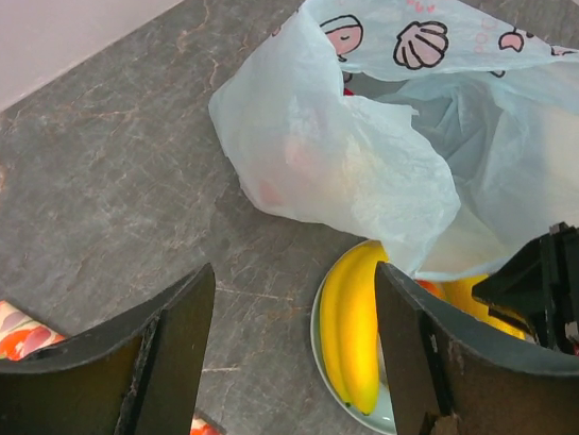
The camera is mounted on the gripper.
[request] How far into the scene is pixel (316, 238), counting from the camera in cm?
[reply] 47.1 centimeters, roughly.
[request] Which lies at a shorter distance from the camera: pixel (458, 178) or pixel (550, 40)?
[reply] The closer one is pixel (458, 178).
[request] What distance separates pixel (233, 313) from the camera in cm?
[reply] Approximately 44.0 centimeters.
